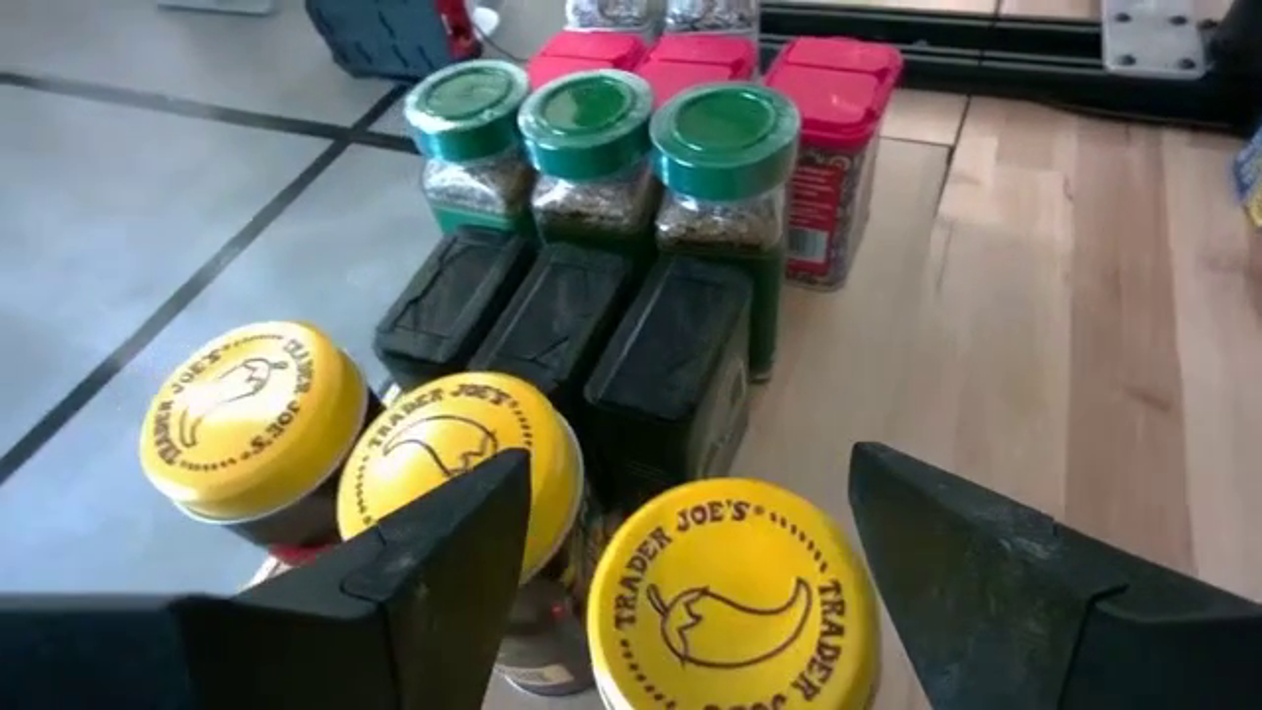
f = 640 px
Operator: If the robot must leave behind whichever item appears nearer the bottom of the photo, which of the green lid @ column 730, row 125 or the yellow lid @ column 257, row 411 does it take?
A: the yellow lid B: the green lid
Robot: B
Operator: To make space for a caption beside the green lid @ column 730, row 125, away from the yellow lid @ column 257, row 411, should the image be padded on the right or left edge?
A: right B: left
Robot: A
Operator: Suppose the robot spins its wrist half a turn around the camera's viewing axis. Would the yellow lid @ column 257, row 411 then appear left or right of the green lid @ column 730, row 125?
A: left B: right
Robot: B
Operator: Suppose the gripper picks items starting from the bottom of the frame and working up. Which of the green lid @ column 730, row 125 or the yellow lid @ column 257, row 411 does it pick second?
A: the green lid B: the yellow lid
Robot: A
